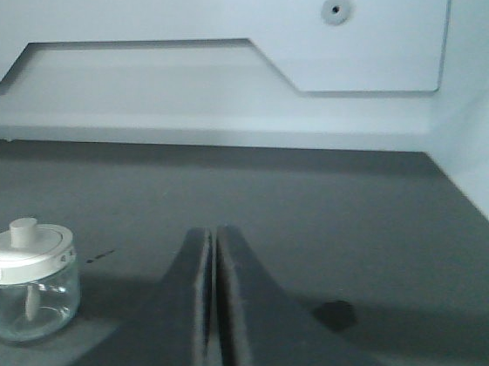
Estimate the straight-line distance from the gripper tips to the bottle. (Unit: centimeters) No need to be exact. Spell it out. twenty-nine centimetres
